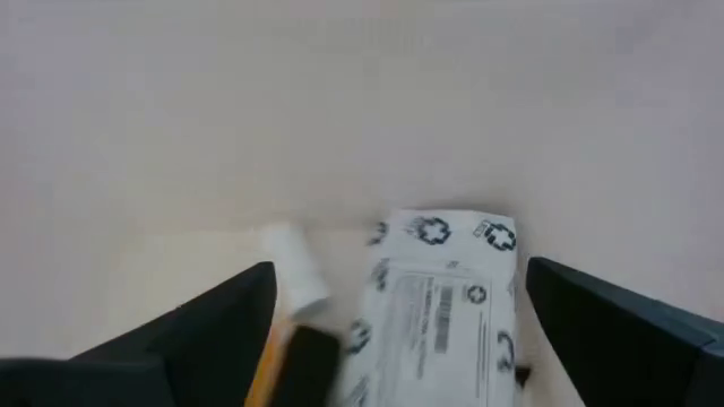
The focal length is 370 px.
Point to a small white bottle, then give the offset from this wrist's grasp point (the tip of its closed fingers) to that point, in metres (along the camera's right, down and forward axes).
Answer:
[291, 268], offset (-0.079, 0.039, 0.232)

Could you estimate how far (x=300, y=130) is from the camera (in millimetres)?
287

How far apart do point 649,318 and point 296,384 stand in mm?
272

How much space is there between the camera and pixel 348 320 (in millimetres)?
321

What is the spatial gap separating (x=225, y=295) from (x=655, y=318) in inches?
3.41

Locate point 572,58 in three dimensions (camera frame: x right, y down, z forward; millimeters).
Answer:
(138, -99, 240)

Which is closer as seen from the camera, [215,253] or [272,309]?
[272,309]

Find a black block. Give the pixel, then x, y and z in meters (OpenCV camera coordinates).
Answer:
[313,358], at (-0.042, 0.124, 0.298)

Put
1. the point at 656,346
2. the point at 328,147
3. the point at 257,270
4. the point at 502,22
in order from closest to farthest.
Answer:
the point at 656,346, the point at 257,270, the point at 502,22, the point at 328,147

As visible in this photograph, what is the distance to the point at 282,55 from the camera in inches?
9.44

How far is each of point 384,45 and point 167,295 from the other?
29.1 centimetres

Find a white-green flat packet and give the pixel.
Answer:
(441,311)

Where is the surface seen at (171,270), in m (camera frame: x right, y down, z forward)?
(-0.189, 0.062, 0.355)

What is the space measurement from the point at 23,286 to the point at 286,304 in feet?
0.814

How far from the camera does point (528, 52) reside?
0.779ft

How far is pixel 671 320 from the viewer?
0.218ft

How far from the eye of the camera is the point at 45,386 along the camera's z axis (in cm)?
3.9

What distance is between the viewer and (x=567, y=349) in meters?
0.089

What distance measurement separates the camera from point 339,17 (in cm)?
22.1

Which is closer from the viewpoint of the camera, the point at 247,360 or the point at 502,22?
the point at 247,360
